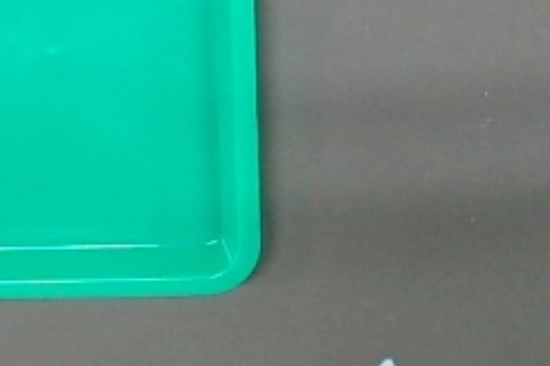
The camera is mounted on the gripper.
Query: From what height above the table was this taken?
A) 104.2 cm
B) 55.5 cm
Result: B)
